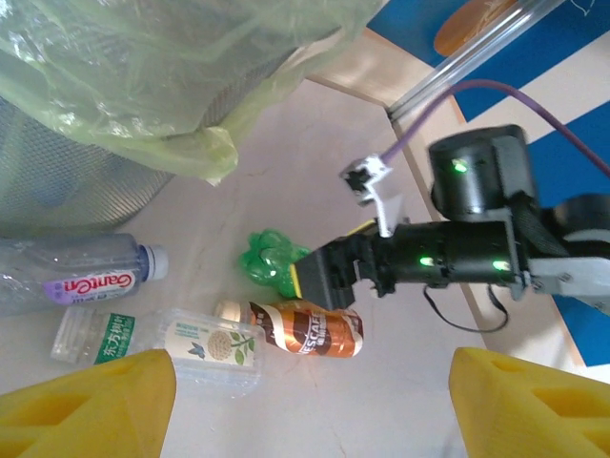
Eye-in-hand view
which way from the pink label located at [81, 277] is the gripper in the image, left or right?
right
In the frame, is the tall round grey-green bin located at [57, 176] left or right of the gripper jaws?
left
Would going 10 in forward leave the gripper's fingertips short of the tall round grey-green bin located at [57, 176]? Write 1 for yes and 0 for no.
0
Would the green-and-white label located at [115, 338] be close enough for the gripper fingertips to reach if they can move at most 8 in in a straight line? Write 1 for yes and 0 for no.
0
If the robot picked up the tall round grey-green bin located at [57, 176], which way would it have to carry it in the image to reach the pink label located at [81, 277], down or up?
down
